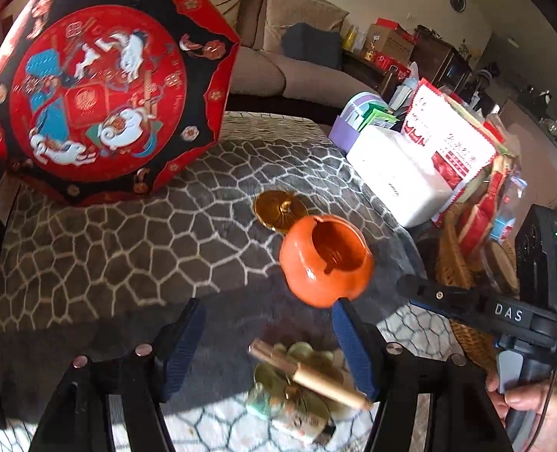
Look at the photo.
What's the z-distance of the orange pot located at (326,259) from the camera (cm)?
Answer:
Approx. 19.0cm
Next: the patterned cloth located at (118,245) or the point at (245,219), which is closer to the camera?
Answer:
The patterned cloth located at (118,245)
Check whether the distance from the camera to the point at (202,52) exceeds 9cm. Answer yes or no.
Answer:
Yes
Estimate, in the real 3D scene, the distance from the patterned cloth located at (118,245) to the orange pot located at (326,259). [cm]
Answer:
Approx. 20.1cm
